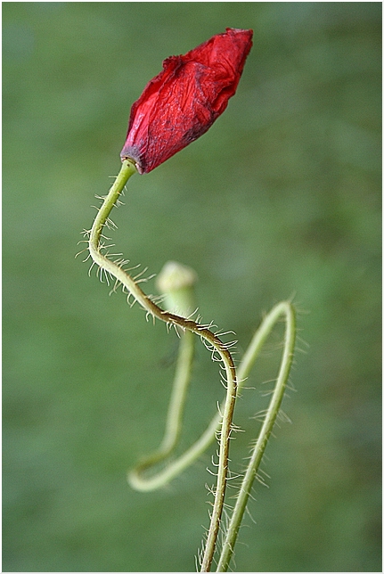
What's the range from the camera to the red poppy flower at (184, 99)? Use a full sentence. The z-distance from the camera to the red poppy flower at (184, 99) is 0.224 meters.
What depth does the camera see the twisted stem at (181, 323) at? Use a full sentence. The distance between the lens and the twisted stem at (181, 323) is 0.206 meters.
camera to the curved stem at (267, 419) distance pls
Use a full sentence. Relative to the camera, the curved stem at (267, 419) sits at a depth of 0.239 meters.
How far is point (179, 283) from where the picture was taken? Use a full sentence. The photo places point (179, 283) at a depth of 0.316 meters.
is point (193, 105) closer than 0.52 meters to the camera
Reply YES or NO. YES
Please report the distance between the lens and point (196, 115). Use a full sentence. Looking through the camera, point (196, 115) is about 0.223 meters away.
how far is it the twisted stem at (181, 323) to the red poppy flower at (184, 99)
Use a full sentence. The segment joining the twisted stem at (181, 323) and the red poppy flower at (184, 99) has a length of 0.054 meters.
